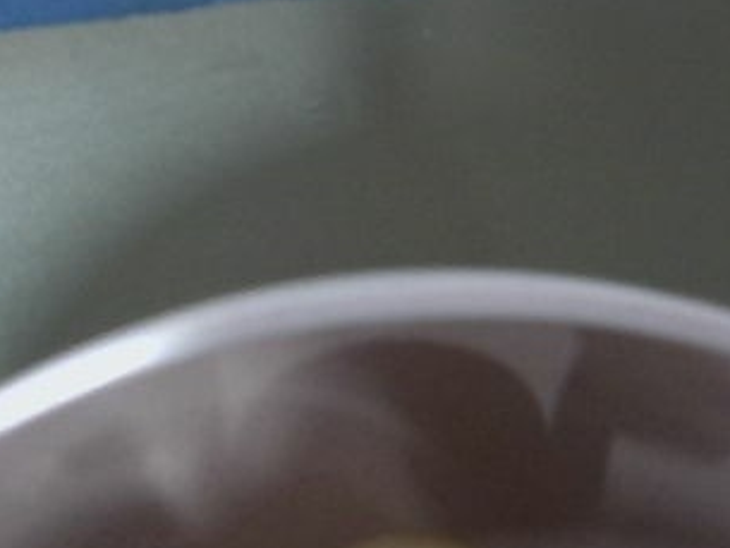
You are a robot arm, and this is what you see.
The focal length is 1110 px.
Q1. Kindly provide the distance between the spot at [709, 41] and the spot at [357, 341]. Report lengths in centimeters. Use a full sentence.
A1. The distance from the spot at [709, 41] to the spot at [357, 341] is 5.9 cm.

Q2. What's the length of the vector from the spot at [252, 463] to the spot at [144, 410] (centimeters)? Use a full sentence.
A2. In the real scene, the spot at [252, 463] and the spot at [144, 410] are separated by 1.8 cm, point to point.

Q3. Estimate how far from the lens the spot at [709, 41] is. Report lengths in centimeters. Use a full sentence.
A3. The spot at [709, 41] sits 14.5 cm from the camera.

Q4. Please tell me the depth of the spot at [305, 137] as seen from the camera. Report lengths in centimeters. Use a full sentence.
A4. Seen from the camera, the spot at [305, 137] lies at a depth of 14.3 cm.

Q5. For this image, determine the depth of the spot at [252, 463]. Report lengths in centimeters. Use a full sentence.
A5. By my estimate, the spot at [252, 463] is 14.5 cm from the camera.

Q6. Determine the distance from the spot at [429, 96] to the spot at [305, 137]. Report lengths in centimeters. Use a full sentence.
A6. From the spot at [429, 96] to the spot at [305, 137] it is 1.7 cm.

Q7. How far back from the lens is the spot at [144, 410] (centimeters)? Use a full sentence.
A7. The depth at the spot at [144, 410] is 13.6 cm.

